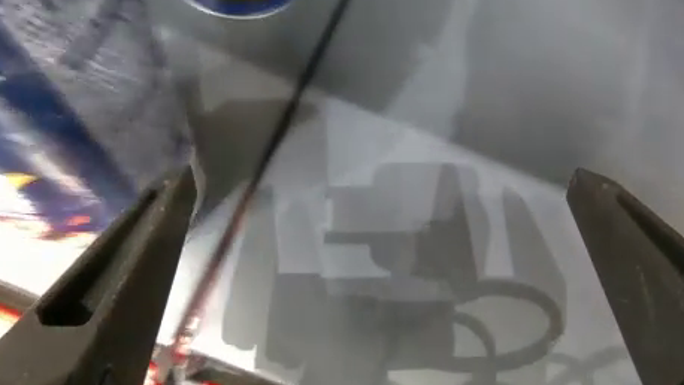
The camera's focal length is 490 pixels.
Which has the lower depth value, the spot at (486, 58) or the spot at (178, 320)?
The spot at (178, 320)
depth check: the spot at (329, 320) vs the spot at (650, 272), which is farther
The spot at (329, 320)
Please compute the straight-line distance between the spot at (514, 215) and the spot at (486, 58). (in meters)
0.083 m
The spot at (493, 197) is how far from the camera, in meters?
0.230 m
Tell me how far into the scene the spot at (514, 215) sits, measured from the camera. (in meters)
0.229 m
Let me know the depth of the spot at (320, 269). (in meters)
0.213 m
